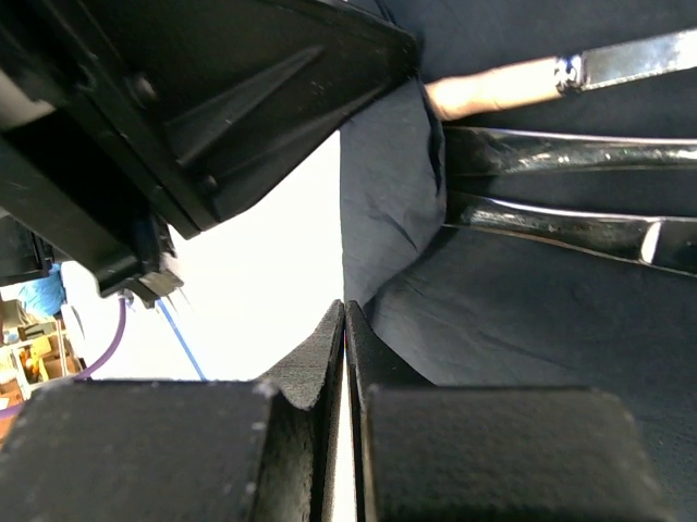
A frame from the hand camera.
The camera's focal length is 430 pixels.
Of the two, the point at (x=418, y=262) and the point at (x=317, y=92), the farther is the point at (x=418, y=262).
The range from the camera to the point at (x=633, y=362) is 11.1 cm.
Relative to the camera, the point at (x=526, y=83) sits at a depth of 10.8 cm.
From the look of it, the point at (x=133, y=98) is 8.8 cm from the camera.
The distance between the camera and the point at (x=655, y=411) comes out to 10.9 cm.
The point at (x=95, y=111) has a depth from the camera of 8.3 cm.
